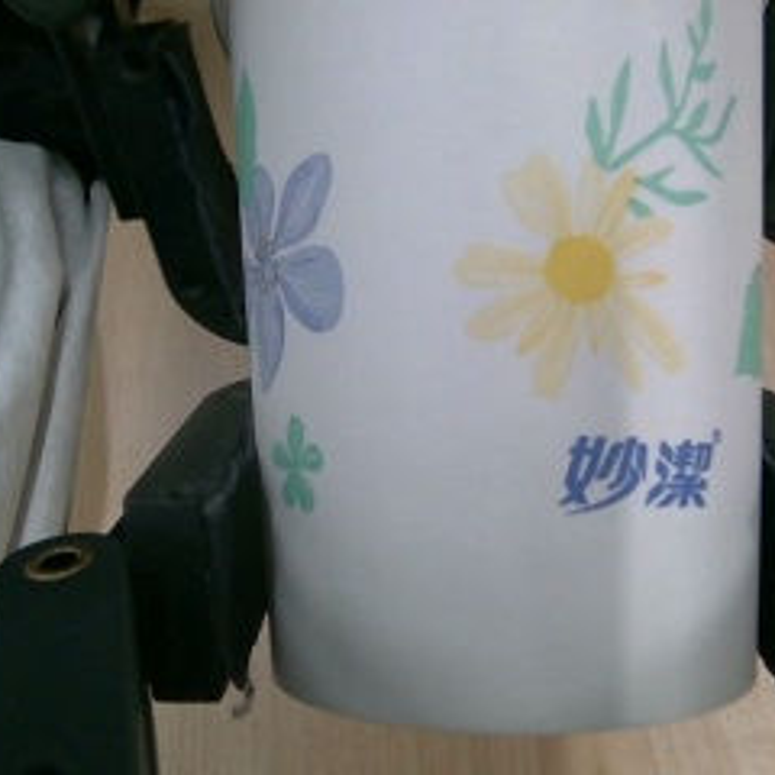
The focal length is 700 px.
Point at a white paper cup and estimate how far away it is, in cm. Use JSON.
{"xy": [502, 146], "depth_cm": 6.2}
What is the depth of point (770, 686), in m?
0.15
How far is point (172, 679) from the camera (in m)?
0.07
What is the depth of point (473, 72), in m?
0.06
